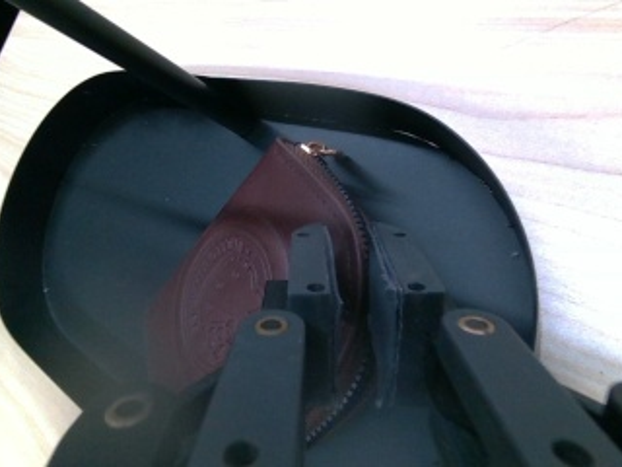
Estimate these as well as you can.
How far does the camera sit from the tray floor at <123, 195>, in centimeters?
24.6cm
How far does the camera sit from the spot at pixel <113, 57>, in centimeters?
14.8cm
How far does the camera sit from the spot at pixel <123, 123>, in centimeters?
26.3cm
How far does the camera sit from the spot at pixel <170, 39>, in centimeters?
26.3cm
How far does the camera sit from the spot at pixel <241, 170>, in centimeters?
20.2cm
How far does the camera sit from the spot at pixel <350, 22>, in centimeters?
19.3cm
